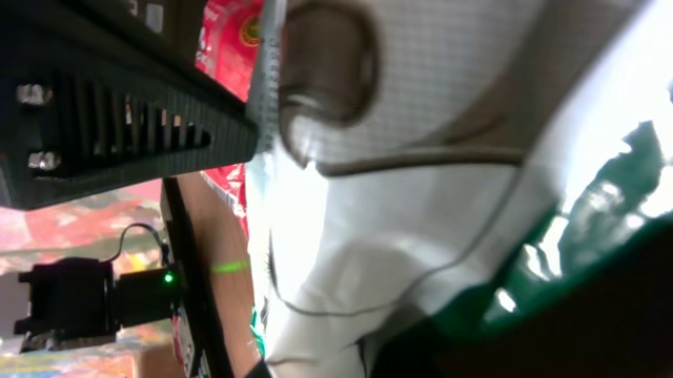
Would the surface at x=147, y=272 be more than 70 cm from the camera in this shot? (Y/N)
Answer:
N.
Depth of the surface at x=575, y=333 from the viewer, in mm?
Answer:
87 mm.
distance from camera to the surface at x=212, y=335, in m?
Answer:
0.366 m.
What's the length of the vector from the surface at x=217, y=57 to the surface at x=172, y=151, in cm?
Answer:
12.4 cm.
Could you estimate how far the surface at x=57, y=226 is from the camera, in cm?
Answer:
91.1 cm.
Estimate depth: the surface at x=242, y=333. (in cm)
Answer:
30.5 cm.
